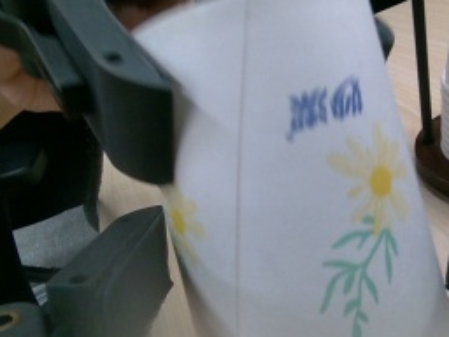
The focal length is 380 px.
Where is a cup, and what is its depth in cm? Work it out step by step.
Location: (325, 320)
Opposite edges: (170, 233), (415, 182)
Size in pixels = √((415 − 170)² + (233 − 182)²) = 250 px
True size ≈ 5.1 cm
Depth = focal length × true size / size in pixels = 380 × 5.1 / 250 = 7.8 cm
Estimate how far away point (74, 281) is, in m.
0.062
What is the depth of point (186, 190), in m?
0.071
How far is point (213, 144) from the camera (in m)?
0.066
